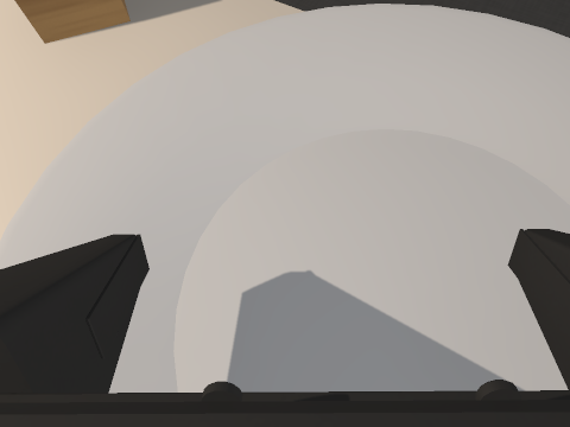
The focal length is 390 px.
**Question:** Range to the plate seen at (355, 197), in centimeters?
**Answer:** Maybe 13.1 centimeters.

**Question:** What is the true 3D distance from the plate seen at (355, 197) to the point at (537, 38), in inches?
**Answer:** That's roughly 3.6 inches.

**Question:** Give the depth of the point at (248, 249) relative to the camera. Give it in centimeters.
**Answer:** Its depth is about 12.4 centimeters.

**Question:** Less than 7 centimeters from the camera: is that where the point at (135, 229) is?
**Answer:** No

